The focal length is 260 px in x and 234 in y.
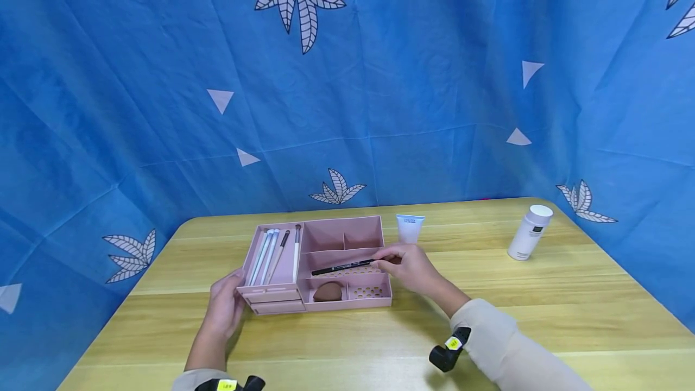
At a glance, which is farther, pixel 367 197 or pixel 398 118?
pixel 367 197

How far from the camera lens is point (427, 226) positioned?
65.3cm

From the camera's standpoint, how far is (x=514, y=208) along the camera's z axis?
0.685 m

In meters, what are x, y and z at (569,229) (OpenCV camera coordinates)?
(0.514, 0.086, 0.605)

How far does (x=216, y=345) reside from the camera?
0.387 m

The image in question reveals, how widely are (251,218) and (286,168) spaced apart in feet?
0.682

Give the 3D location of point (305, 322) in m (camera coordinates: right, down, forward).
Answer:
(-0.073, 0.256, 0.477)

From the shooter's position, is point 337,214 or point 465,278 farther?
point 337,214

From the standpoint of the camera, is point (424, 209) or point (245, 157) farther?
point (424, 209)

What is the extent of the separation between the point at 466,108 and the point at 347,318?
1.732 feet

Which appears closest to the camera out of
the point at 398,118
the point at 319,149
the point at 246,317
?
the point at 246,317

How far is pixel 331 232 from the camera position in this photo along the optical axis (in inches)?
22.40

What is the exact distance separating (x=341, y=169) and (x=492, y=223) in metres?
0.400

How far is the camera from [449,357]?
0.343m

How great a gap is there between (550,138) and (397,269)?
46.3 centimetres

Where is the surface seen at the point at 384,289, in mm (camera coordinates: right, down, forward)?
(77, 206, 516)

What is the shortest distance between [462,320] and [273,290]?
0.288 meters

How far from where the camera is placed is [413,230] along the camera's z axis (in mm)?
528

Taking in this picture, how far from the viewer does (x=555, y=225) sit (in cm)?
61.6

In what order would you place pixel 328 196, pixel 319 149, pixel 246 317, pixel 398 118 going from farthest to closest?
1. pixel 328 196
2. pixel 319 149
3. pixel 398 118
4. pixel 246 317

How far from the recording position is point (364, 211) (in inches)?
28.84

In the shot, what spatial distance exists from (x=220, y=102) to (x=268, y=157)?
6.16 inches

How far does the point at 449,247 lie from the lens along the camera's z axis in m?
0.594
